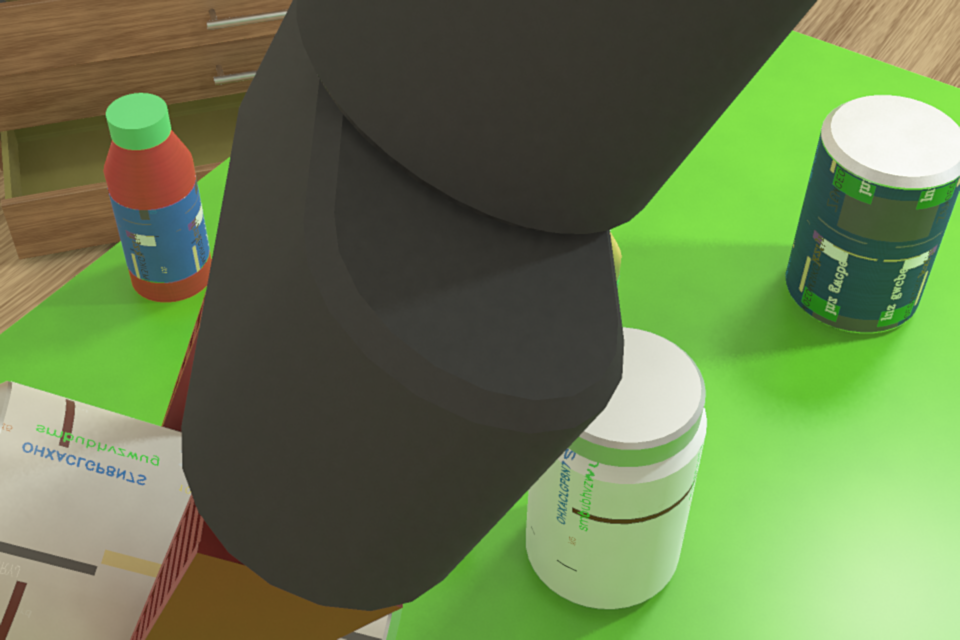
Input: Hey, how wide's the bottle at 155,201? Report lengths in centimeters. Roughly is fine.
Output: Something like 4 centimeters.
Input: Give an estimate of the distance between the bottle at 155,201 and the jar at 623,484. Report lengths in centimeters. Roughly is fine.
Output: Close to 30 centimeters.
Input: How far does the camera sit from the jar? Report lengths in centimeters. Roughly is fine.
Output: About 51 centimeters.
